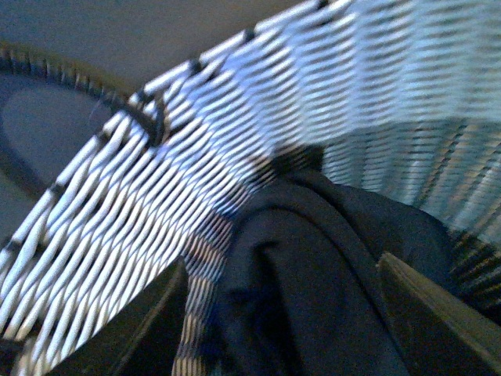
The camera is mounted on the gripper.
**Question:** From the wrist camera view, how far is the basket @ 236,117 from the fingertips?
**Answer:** 13.7 cm

